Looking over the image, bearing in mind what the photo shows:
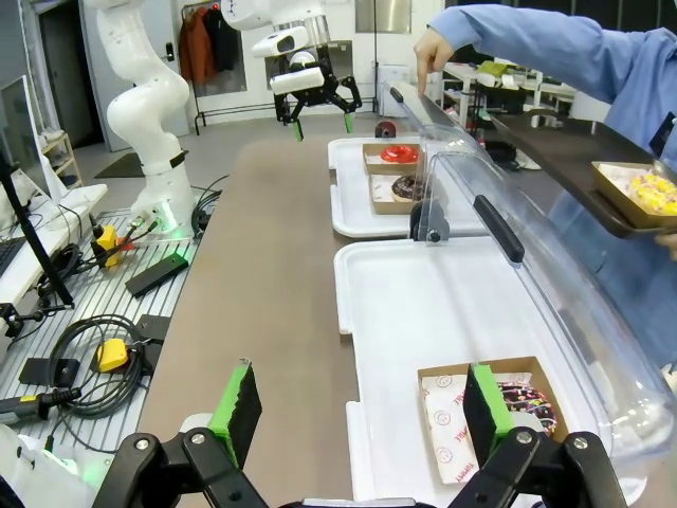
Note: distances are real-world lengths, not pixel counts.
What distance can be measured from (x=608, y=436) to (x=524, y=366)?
0.21m

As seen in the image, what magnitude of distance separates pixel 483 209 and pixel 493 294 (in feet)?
0.75

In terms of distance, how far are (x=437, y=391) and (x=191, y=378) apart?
0.29 m

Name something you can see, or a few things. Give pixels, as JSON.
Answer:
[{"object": "sprinkled donut", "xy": [524, 406]}]

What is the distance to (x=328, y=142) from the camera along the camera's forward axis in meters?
1.03

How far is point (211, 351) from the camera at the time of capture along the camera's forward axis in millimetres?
468

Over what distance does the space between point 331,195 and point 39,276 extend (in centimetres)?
79.6

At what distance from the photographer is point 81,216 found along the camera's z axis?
0.96 metres

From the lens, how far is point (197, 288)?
567mm

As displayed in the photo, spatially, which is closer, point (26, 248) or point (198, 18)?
point (26, 248)

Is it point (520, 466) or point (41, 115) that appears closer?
point (520, 466)

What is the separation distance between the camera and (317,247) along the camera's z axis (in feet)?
2.10

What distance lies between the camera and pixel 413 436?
36.1cm

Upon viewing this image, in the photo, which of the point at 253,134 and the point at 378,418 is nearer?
the point at 378,418

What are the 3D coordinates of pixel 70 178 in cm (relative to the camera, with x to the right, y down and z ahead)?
(-252.7, -79.4, 292.0)

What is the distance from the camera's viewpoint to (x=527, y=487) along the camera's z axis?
3.31 inches

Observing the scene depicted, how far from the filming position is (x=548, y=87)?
2702 millimetres

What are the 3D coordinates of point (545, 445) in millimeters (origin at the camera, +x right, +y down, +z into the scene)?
(57, 50, 86)
